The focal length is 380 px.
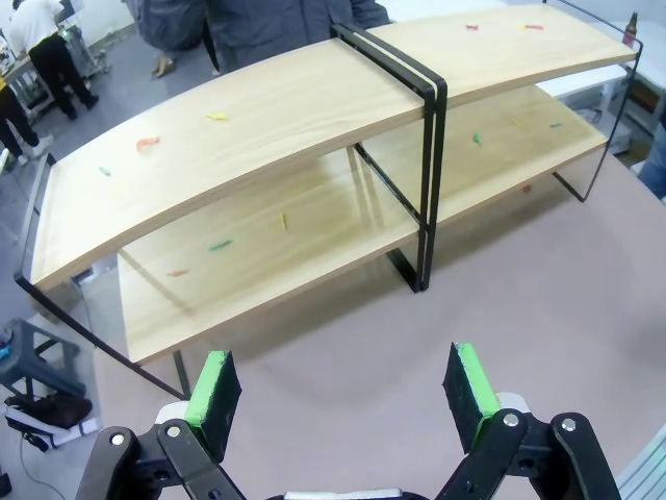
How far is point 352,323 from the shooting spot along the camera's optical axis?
57.3cm

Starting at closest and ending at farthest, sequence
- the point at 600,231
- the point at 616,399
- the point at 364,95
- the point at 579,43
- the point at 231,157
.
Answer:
the point at 231,157, the point at 364,95, the point at 579,43, the point at 616,399, the point at 600,231

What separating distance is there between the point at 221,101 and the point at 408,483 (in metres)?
0.52

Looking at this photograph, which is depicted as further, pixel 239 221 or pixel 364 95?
pixel 239 221

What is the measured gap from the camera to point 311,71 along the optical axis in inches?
14.66

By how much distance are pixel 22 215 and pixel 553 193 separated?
3.02 metres

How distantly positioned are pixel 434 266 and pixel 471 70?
342mm

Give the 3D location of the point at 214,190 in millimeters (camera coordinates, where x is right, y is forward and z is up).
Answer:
(-96, 291, 53)

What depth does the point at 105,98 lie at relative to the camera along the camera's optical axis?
2887 mm

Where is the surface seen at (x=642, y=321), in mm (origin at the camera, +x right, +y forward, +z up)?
(528, 487, -112)

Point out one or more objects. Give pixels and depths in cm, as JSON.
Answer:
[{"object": "shelves", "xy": [261, 136], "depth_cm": 31.6}]

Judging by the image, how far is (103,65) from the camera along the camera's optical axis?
136.07 inches

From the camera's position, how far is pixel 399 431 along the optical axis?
18.59 inches

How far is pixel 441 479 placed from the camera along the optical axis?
1.394 ft

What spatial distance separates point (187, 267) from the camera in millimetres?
475

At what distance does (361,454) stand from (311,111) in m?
0.42

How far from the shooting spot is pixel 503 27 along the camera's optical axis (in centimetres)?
40.5
